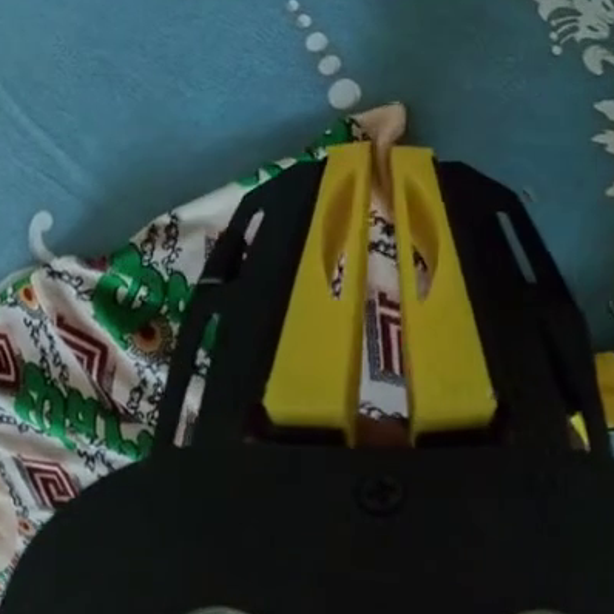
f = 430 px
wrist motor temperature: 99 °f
**Question:** Is the spot at pixel [105, 443] farther from the camera than the spot at pixel [497, 96]?
**Answer:** Yes.

**Question:** What's the camera depth reading for the blue bedspread located at [97, 30] in mm?
**Answer:** 236 mm.

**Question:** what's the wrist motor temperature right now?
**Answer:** 99 °f

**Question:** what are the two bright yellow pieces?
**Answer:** gripper fingers

**Question:** The spot at pixel [99, 372] is how far from the spot at pixel [534, 19] in mm?
**Answer:** 360 mm.

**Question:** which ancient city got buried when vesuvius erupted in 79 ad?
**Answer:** the roman city of pompeii was buried by the eruption.

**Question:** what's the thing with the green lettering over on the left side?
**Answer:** a printed piece of fabric

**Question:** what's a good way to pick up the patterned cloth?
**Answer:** pinch a raised fold and lift gently

